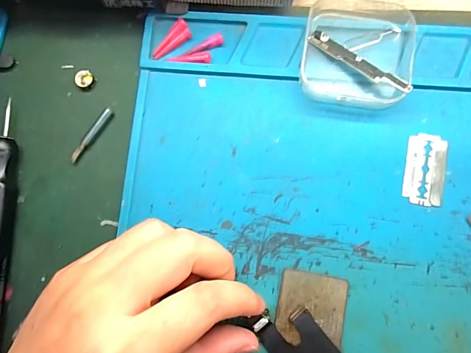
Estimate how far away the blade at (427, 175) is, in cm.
20.5
